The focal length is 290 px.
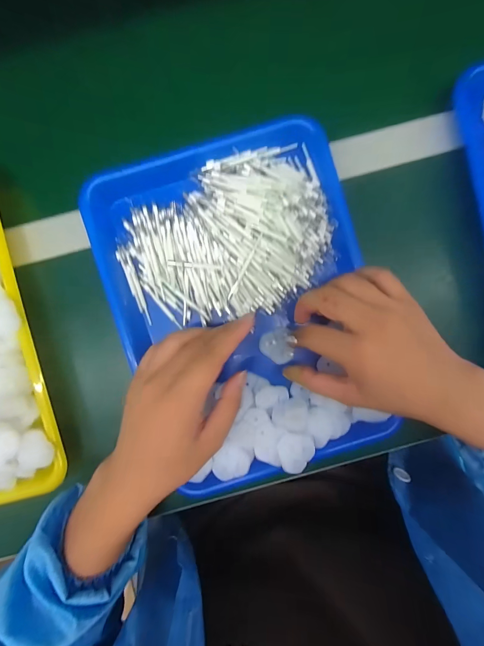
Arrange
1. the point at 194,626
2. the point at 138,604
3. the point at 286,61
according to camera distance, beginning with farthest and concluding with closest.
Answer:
the point at 286,61 → the point at 138,604 → the point at 194,626

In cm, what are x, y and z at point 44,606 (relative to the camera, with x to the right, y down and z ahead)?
(-14.7, 21.2, 22.7)

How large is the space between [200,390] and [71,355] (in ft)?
0.649

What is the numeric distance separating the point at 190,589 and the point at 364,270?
31.1 cm

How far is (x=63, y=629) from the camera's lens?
22.6cm

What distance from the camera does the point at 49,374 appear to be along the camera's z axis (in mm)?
318

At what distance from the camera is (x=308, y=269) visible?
0.966 ft

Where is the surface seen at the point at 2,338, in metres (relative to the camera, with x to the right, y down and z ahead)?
(-0.231, 0.014, 0.295)

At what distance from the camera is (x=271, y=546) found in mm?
325

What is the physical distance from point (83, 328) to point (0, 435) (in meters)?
0.124

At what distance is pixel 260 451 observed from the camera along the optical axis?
285 mm

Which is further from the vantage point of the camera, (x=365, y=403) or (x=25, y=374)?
(x=25, y=374)

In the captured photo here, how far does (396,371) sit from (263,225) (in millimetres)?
184

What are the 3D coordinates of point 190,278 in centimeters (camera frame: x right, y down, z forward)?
(-5.2, -4.6, 30.3)

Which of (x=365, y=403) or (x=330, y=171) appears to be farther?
(x=330, y=171)

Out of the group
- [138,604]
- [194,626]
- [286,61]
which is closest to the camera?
[194,626]

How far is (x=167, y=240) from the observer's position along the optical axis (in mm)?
295

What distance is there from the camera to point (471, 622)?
0.182 meters

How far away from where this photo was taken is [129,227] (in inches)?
11.91

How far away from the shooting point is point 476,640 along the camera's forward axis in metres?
0.175

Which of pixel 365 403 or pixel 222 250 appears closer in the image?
pixel 365 403

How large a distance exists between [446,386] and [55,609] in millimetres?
344

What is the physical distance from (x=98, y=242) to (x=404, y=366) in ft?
0.974
